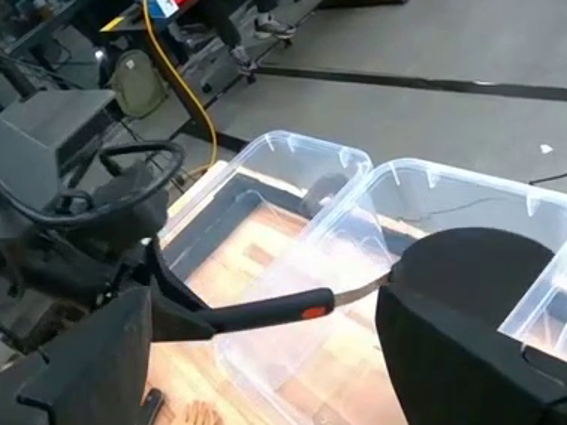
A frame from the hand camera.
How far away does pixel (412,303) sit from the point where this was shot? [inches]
Depth: 3.8 inches.
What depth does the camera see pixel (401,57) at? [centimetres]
The depth is 266.7 centimetres.
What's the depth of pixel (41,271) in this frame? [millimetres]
290 millimetres, roughly.
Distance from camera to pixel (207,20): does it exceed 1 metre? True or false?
True
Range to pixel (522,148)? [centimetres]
Maybe 181.9 centimetres.
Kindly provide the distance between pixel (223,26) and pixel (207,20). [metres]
Roughly 0.105 metres in a straight line.
